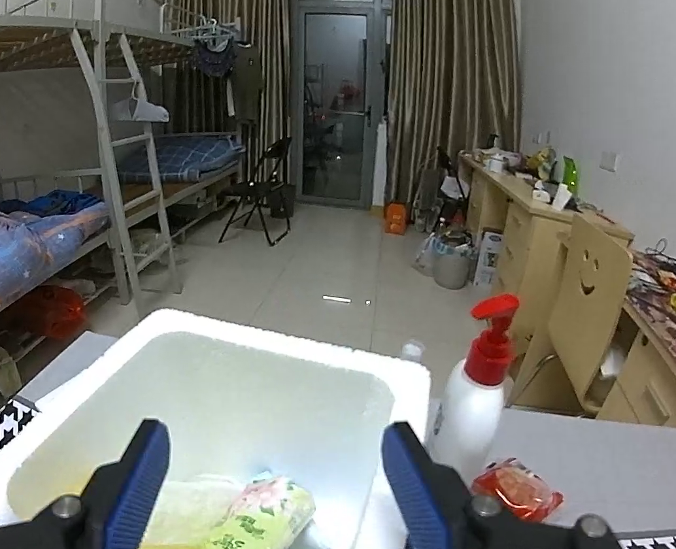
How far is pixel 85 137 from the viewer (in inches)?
99.40

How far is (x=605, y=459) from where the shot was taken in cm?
34.3

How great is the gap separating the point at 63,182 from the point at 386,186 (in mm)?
2657

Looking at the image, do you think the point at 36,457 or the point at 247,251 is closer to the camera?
the point at 36,457

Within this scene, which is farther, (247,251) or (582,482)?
(247,251)

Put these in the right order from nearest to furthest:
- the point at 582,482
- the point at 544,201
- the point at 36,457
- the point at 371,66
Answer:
the point at 36,457, the point at 582,482, the point at 544,201, the point at 371,66

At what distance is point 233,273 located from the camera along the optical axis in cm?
239.7

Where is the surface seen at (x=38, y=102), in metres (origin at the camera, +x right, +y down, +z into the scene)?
(-1.936, -1.262, 1.981)

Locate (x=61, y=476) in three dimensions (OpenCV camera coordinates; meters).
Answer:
(-0.128, 0.093, 0.137)

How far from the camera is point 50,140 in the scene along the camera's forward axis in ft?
7.089

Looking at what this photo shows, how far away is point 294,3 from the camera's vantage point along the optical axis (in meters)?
3.150

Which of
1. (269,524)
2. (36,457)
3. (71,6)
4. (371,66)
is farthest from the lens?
(371,66)

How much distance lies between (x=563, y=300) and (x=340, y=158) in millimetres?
2964

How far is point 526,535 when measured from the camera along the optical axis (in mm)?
67

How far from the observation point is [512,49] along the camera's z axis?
9.668 feet

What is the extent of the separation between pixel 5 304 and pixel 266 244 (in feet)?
6.549

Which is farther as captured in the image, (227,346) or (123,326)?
(123,326)

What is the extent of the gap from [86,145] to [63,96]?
1.541 feet

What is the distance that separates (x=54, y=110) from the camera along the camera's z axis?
84.27 inches

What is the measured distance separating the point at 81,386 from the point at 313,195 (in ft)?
12.679

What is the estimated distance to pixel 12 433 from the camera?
28.7cm

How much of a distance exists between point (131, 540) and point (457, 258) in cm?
242.1

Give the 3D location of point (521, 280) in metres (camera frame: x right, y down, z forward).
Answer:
(0.811, 0.007, 1.640)
